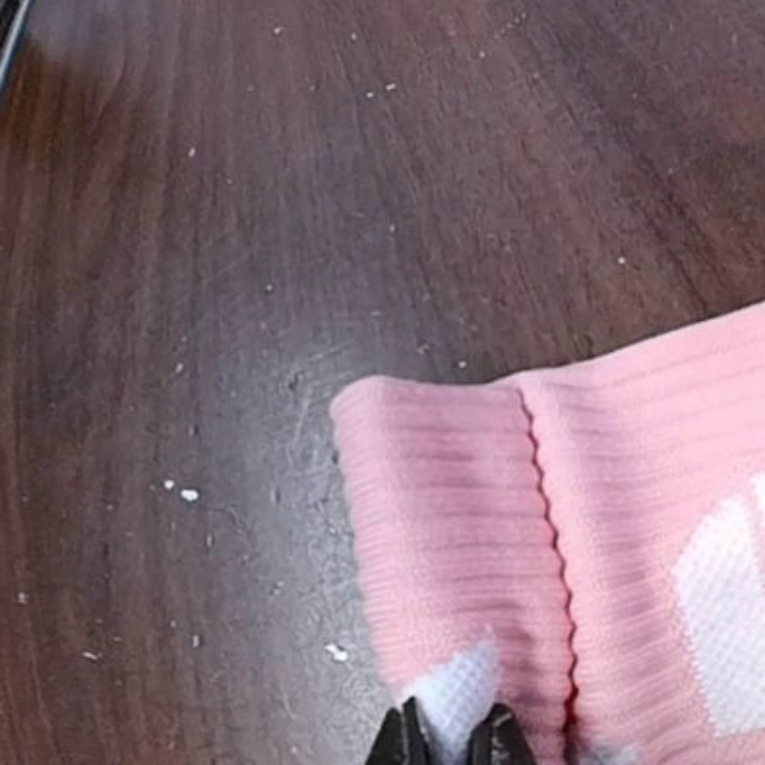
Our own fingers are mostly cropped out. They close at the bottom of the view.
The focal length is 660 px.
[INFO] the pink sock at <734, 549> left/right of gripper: right
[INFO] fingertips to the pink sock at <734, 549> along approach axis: 0.4 inches
